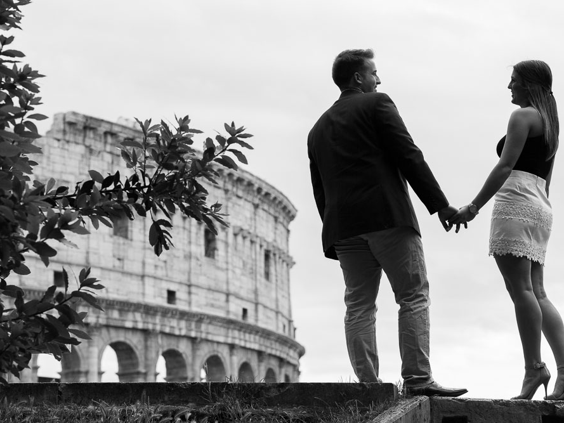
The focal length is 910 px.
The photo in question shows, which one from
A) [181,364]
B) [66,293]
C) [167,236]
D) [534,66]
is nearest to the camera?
[66,293]

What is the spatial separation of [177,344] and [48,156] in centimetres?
995

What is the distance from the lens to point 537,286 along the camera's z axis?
234 inches

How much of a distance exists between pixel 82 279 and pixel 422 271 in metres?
2.17

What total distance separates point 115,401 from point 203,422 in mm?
915

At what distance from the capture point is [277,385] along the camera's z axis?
550cm

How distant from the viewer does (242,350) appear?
44466mm

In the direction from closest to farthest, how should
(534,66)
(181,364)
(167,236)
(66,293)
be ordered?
(66,293) < (167,236) < (534,66) < (181,364)

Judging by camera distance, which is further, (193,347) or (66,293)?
(193,347)

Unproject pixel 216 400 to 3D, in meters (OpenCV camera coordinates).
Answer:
(-0.40, 1.16, 5.58)

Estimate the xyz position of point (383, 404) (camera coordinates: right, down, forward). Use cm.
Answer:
(56, 106, 499)

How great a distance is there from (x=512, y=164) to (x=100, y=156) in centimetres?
3562

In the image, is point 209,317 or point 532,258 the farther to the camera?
point 209,317

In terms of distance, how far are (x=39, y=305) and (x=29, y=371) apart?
30.7m

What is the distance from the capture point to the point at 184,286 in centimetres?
4194

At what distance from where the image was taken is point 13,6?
4592 mm

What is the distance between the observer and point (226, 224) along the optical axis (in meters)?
4.97

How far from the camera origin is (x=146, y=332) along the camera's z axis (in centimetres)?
3908

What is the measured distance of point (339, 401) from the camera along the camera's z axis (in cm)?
524

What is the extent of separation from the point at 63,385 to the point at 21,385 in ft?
1.07

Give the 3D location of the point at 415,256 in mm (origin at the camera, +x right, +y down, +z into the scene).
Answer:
(801, 271, 5459)

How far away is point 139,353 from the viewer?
1524 inches
